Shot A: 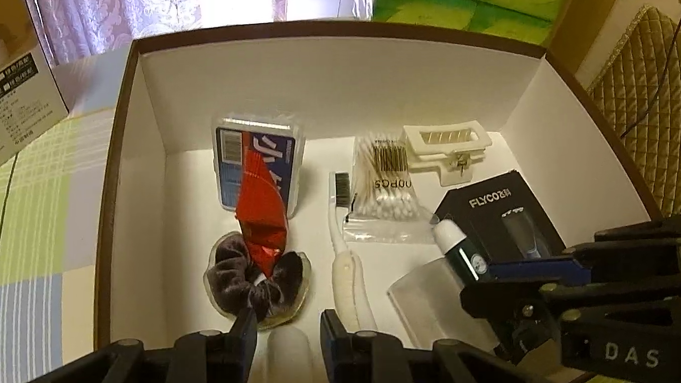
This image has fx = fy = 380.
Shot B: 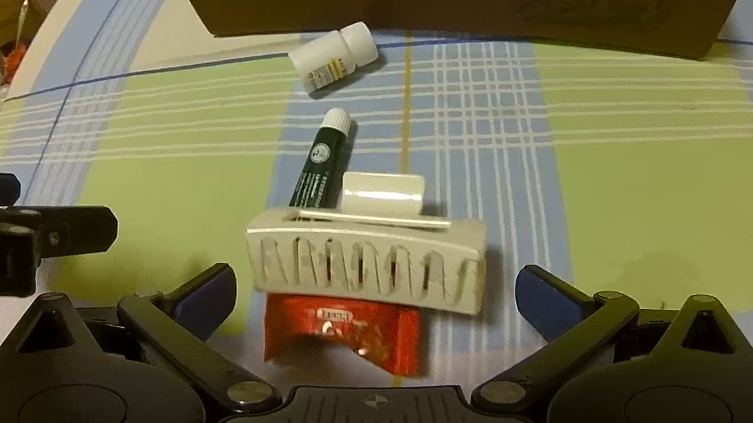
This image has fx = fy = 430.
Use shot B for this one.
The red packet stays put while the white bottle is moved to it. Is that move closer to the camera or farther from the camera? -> closer
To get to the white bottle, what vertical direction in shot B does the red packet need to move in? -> up
